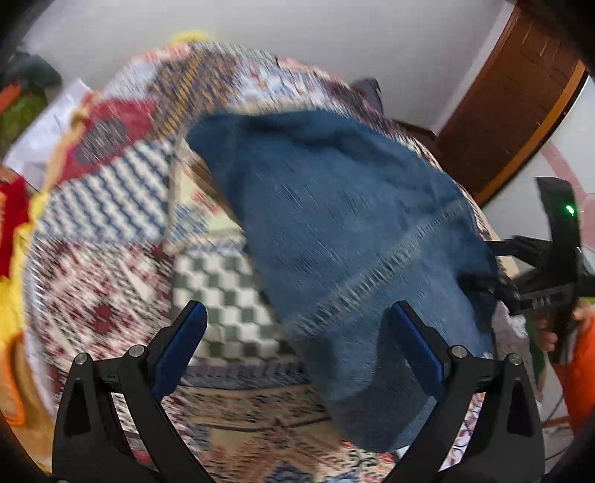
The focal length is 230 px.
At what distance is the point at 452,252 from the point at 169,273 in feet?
0.854

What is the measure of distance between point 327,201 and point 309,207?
0.041ft

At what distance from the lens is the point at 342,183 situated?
0.496 ft

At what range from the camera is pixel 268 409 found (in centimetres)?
14.5

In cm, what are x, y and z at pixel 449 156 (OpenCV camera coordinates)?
(141.5, -76.8, 168.9)

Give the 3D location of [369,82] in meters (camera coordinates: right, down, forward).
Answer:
(0.459, -1.014, 1.174)

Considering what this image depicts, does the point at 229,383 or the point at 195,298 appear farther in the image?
the point at 195,298

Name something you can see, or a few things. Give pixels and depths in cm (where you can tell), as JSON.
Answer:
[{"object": "patchwork quilt", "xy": [111, 282], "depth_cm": 18.0}, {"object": "wooden door", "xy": [521, 93]}]

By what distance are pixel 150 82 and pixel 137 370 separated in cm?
50.5

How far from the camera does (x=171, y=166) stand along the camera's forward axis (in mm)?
226

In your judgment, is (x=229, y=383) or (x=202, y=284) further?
(x=202, y=284)

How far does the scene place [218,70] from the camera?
357 millimetres

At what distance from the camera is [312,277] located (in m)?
0.139

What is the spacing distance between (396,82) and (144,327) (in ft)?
6.307

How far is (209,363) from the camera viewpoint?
155mm

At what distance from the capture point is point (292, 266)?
0.146 metres

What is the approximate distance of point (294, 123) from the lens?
0.479 feet

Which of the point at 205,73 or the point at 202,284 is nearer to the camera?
the point at 202,284
